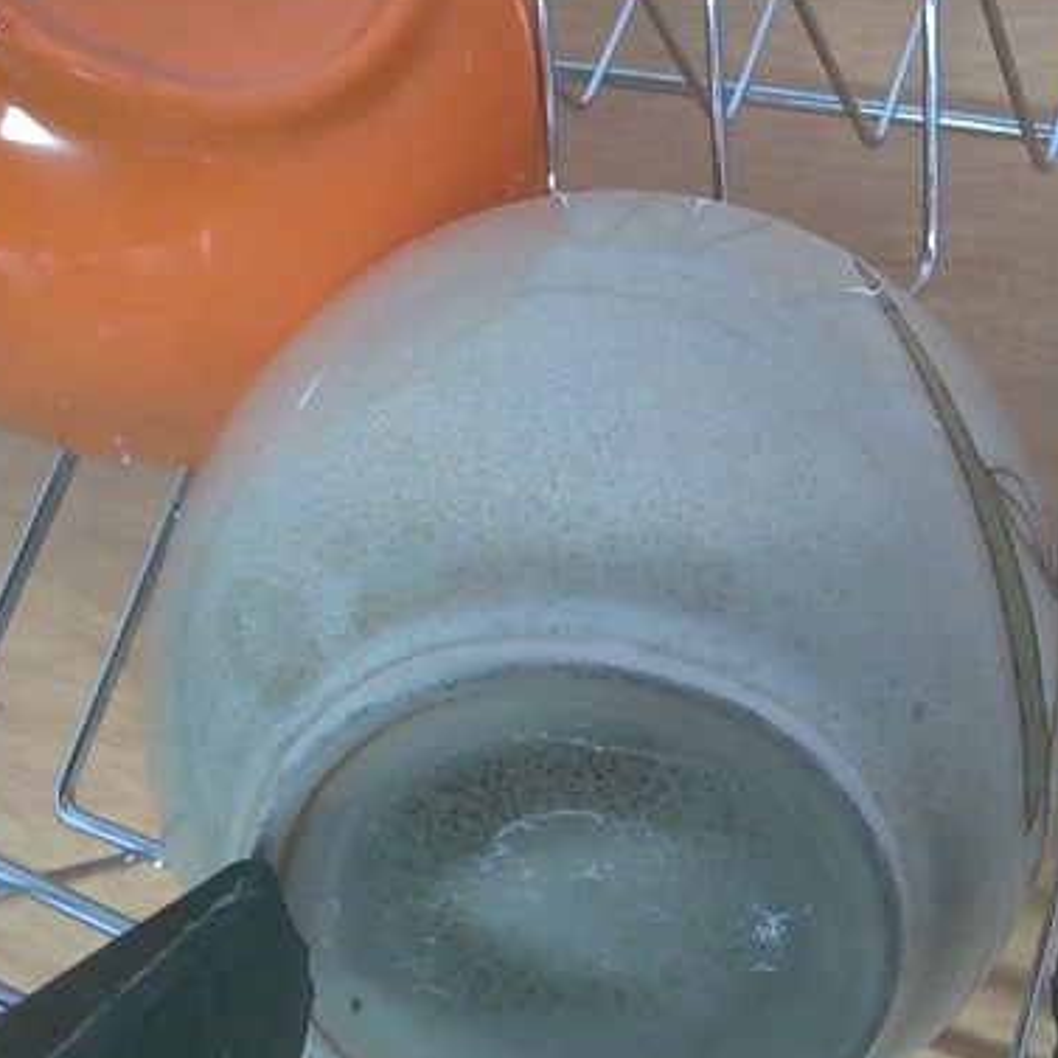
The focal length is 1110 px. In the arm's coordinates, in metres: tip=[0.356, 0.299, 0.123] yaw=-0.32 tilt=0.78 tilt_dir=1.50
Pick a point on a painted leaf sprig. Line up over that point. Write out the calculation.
Painted leaf sprig: pixel (1003, 540)
Going straight down, the gripper lands at: (681, 927)
Error right in the image ~ 0.029 m
Error up in the image ~ 0.035 m
Image right, in the arm's axes = (cos(yaw), sin(yaw)) = (cos(-0.32), sin(-0.32)) = (0.949, -0.315)
Image up, in the arm's axes = (-sin(yaw), cos(yaw)) = (0.315, 0.949)
Move = error right * image right + error up * image up = 0.029 * (0.949, -0.315) + 0.035 * (0.315, 0.949) = (0.039, 0.024) m
Goal = tip + move = (0.356, 0.299) + (0.039, 0.024) = (0.395, 0.323) m
Length of the move = sqrt(0.039**2 + 0.024**2) = 0.046 m
Lined up to begin with (within 0.02 m)? 0.046 >= 0.02, so no
